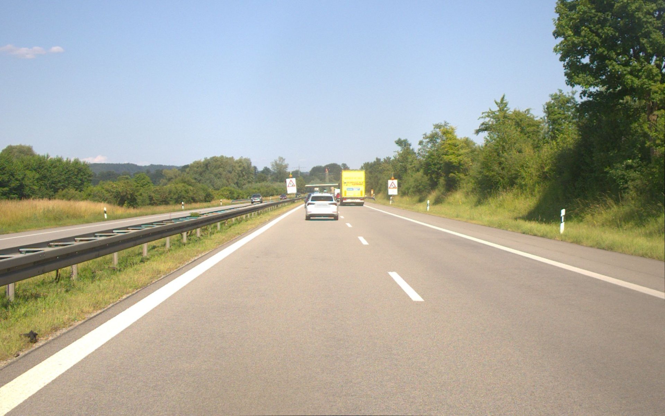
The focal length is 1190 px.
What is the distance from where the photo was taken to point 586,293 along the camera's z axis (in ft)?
58.0

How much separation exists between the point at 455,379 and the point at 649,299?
309 inches

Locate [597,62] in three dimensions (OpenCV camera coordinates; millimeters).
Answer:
(10694, -5593, 47495)

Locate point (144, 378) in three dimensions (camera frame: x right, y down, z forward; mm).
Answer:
(-1484, 1380, 9462)

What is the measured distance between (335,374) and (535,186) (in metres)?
63.4

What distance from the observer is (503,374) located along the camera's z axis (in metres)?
9.88

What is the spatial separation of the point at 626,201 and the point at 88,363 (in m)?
41.6

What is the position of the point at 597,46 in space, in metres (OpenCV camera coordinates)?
(10.57, -6.16, 46.87)

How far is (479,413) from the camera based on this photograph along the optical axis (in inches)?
318

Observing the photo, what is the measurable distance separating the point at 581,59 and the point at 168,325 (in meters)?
36.3

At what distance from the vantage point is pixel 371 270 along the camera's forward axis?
2237 cm

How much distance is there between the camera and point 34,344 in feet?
37.8

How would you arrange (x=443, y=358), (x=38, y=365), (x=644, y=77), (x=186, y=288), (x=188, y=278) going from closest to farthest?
(x=38, y=365), (x=443, y=358), (x=186, y=288), (x=188, y=278), (x=644, y=77)

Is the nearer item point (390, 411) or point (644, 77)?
point (390, 411)

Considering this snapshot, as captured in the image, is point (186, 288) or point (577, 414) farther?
point (186, 288)

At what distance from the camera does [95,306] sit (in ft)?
48.2

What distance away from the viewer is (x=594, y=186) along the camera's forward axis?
5545 centimetres

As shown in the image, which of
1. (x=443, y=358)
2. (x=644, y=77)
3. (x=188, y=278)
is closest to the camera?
(x=443, y=358)

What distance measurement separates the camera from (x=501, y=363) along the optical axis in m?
10.5

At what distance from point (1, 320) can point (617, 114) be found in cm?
3857

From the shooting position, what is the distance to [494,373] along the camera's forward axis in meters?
9.86

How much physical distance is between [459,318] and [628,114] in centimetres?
3721

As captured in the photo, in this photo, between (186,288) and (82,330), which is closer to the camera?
(82,330)
